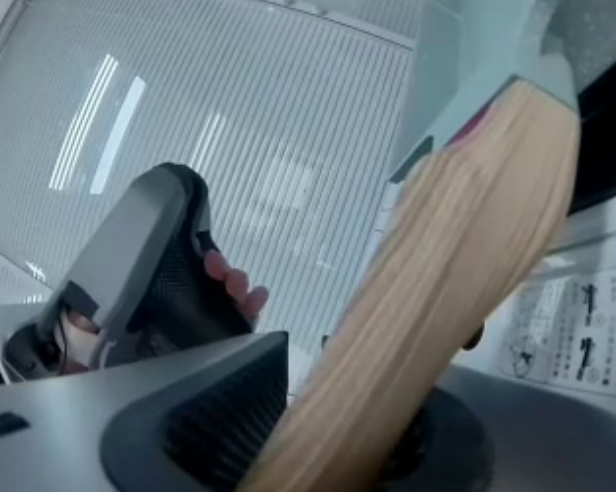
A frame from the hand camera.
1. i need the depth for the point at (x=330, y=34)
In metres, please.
0.724
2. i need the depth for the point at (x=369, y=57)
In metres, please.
0.732
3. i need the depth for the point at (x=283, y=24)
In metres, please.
0.719
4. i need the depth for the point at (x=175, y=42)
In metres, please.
0.722
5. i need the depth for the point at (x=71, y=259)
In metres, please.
0.783
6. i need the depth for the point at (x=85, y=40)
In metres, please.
0.715
